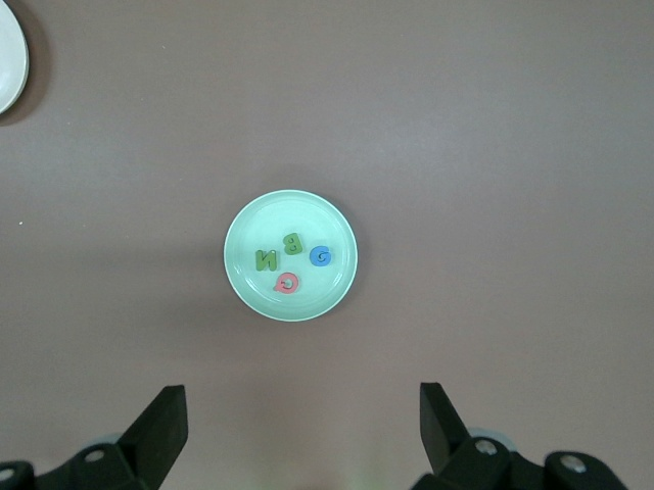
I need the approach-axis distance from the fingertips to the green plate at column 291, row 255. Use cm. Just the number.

44.5

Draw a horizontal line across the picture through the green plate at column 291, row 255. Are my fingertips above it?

no

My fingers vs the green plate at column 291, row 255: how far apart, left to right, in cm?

left by 4.2

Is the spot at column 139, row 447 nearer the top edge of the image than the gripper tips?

no

